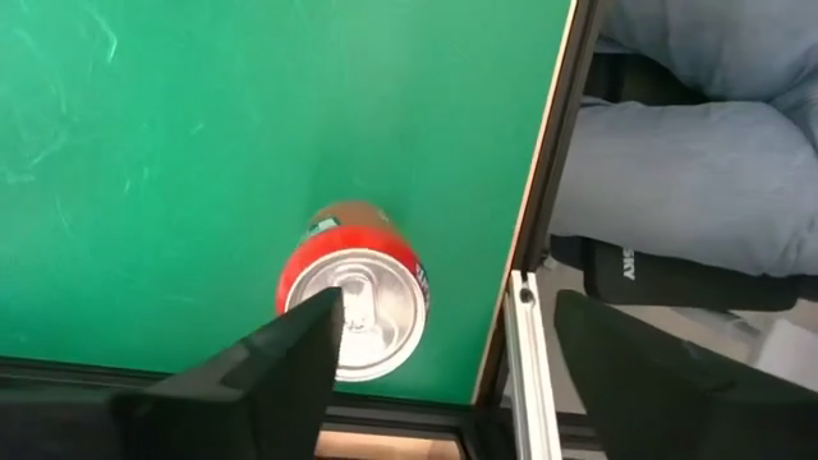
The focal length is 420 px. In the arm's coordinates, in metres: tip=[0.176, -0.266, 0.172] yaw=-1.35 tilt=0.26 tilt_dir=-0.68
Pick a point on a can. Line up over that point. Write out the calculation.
Can: at (353, 254)
Going straight down, the gripper lands at: (408, 255)
Gap right in the picture: about -0.022 m
Gap up in the picture: about 0.002 m
Picture right, in the arm's axes = (cos(yaw), sin(yaw)) = (cos(-1.35), sin(-1.35)) = (0.219, -0.976)
Picture up, in the arm's axes = (-sin(yaw), cos(yaw)) = (0.976, 0.219)
Move = gap right * picture right + gap up * picture up = -0.022 * (0.219, -0.976) + 0.002 * (0.976, 0.219) = (-0.003, 0.022) m
New position = tip + move = (0.176, -0.266) + (-0.003, 0.022) = (0.173, -0.244) m
Distance to move = sqrt((-0.003)^2 + 0.022^2) = 0.022 m
Lined up before the move (within 0.02 m)? 0.022 >= 0.02, so no
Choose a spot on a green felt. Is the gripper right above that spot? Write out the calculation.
Green felt: at (206, 115)
Going straight down, the gripper lands at: (408, 255)
Gap right in the picture: about -0.101 m
Gap up in the picture: about 0.064 m
Picture right, in the arm's axes = (cos(yaw), sin(yaw)) = (cos(-1.35), sin(-1.35)) = (0.219, -0.976)
Picture up, in the arm's axes = (-sin(yaw), cos(yaw)) = (0.976, 0.219)
Move = gap right * picture right + gap up * picture up = -0.101 * (0.219, -0.976) + 0.064 * (0.976, 0.219) = (0.040, 0.113) m
New position = tip + move = (0.176, -0.266) + (0.040, 0.113) = (0.216, -0.153) m
Distance to move = sqrt(0.040^2 + 0.113^2) = 0.120 m
Lined up (within 0.02 m)? 0.120 >= 0.02, so no
